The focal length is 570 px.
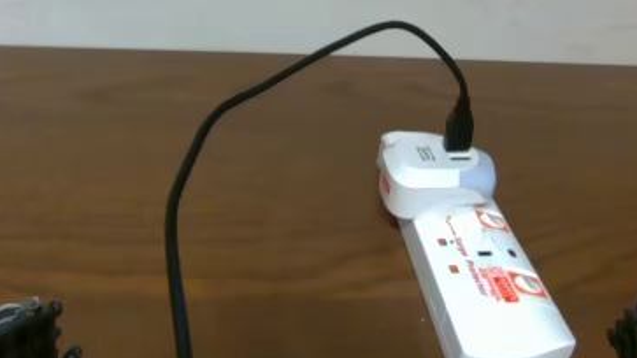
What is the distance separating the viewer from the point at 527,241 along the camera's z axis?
1.248 ft

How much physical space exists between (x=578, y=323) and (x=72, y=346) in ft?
0.892

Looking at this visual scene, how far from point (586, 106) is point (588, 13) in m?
0.129

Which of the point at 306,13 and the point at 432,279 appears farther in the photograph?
the point at 306,13

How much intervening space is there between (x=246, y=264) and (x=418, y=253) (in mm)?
103

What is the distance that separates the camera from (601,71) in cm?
63.5

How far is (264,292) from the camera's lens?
329 mm

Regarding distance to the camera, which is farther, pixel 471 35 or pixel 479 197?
pixel 471 35

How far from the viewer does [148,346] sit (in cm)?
29.6

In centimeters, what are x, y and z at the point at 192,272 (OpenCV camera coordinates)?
(-7.4, 5.5, 34.0)

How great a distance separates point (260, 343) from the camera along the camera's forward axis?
0.986 feet

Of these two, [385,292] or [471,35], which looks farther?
[471,35]

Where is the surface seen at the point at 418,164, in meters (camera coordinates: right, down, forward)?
(0.061, -0.009, 0.347)

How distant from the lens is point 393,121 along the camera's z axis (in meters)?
0.504

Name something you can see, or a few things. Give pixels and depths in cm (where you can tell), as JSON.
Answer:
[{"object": "socket", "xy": [485, 276], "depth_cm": 30.7}, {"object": "charger cable", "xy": [172, 251]}]

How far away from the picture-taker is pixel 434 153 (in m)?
0.354

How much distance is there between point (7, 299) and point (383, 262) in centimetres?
21.3

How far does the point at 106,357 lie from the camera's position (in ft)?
0.952
